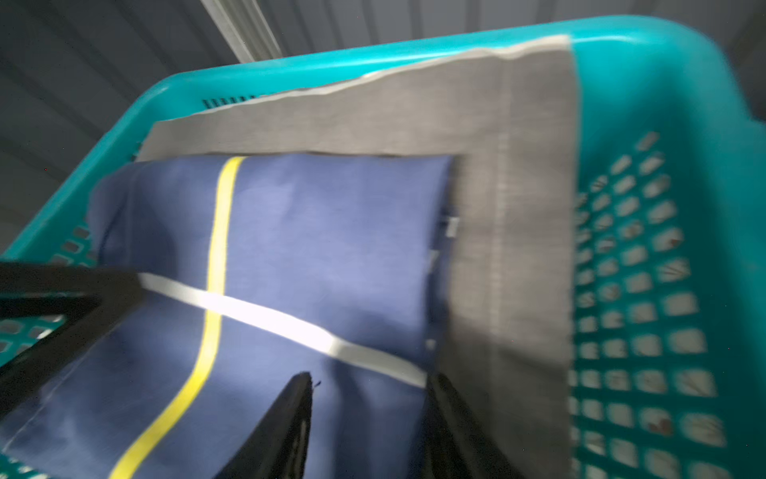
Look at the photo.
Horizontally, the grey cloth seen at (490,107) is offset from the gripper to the right.
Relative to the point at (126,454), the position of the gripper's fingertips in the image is higher.
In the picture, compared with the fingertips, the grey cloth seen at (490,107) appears higher.
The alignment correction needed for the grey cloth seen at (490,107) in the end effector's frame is 1.9 in to the right and 3.3 in up.
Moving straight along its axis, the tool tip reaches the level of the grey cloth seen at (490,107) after 2.4 in.
